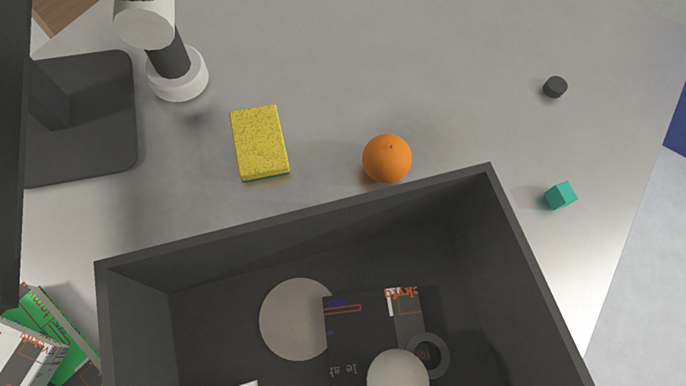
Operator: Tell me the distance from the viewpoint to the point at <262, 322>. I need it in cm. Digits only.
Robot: 50.6
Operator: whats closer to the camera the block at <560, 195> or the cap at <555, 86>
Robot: block
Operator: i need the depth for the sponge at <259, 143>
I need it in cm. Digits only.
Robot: 58.0
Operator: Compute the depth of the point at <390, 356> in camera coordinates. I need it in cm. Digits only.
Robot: 42.5
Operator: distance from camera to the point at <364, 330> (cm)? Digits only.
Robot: 49.5
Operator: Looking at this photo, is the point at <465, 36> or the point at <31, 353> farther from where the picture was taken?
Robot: point at <465, 36>
